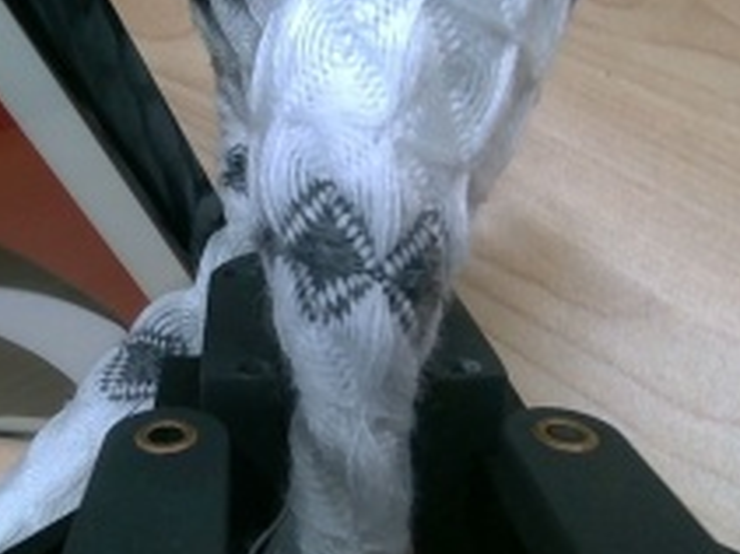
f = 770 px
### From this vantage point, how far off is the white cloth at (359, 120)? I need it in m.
0.066 m

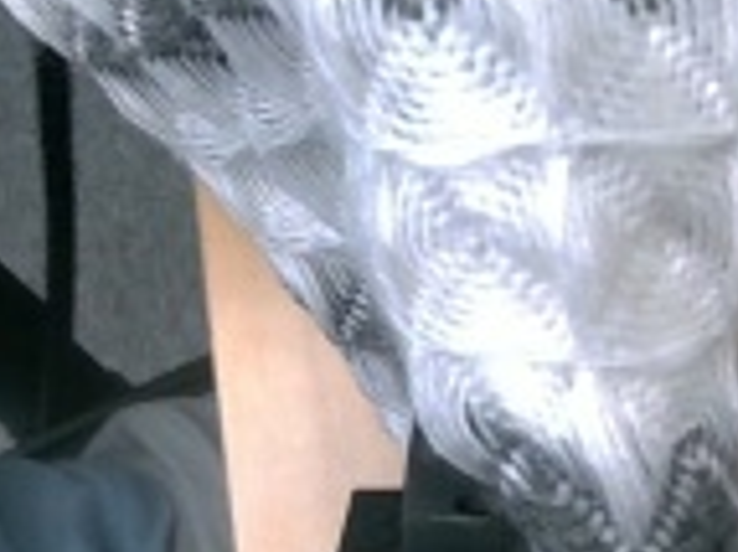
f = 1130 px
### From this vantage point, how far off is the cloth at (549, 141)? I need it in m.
0.064 m

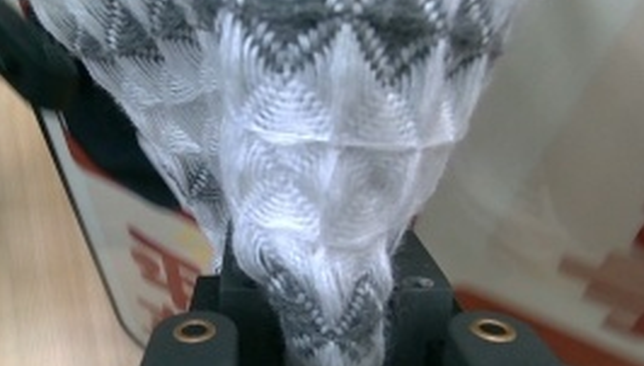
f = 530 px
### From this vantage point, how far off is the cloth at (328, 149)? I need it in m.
0.064 m

